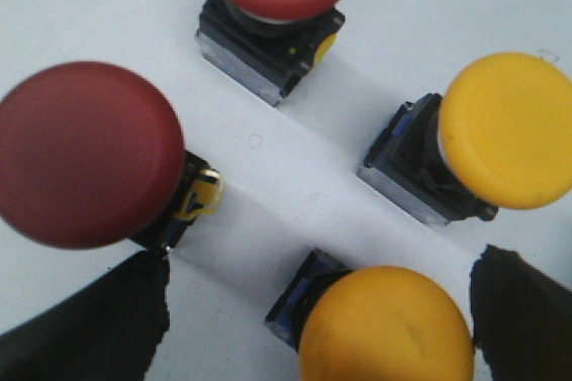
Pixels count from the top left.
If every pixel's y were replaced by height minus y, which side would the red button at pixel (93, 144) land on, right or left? left
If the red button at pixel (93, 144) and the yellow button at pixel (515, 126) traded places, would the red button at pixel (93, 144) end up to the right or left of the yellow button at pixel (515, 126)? right
